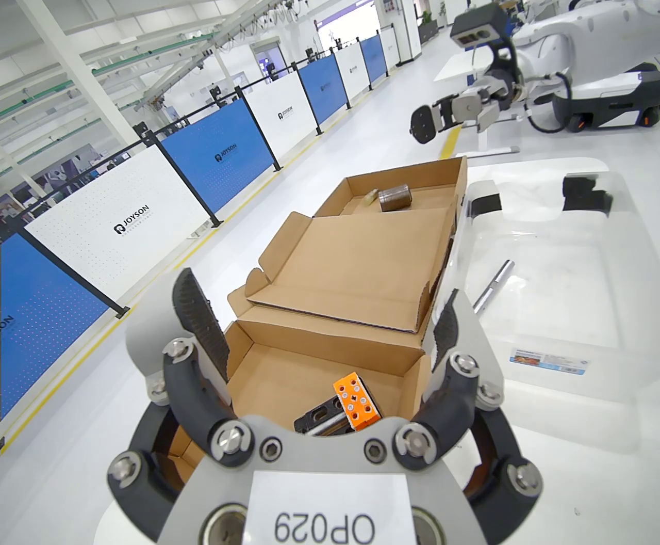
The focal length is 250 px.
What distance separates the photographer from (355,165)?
2.813 m

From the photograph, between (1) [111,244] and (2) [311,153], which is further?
(2) [311,153]

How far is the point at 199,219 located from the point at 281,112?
7.198 ft

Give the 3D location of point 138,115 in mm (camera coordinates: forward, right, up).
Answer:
(3961, -3081, 2757)

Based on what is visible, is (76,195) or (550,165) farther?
(76,195)

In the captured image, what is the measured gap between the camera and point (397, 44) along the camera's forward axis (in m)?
6.235

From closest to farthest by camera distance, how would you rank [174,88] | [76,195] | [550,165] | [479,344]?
[479,344] → [550,165] → [76,195] → [174,88]

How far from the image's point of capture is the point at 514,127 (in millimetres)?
2065

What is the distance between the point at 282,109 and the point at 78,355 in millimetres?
4051

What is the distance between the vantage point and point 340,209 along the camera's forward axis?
703 mm

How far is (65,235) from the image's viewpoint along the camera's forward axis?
2.013 m

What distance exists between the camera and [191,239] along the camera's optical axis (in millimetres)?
3028

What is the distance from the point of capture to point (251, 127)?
3.370m

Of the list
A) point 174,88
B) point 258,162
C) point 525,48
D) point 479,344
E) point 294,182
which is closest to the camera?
point 479,344

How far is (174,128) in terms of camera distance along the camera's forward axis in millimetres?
2794

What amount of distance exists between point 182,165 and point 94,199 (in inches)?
37.54

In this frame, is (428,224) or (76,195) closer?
(428,224)

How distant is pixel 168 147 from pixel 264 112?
62.30 inches

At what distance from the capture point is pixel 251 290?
18.78 inches

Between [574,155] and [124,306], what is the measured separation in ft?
13.126

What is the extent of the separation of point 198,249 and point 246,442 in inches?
122.98

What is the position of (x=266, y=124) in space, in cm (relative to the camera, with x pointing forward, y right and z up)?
(357.3, -78.8, 225.9)

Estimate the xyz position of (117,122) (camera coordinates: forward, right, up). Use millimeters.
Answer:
(2374, -2079, 1598)
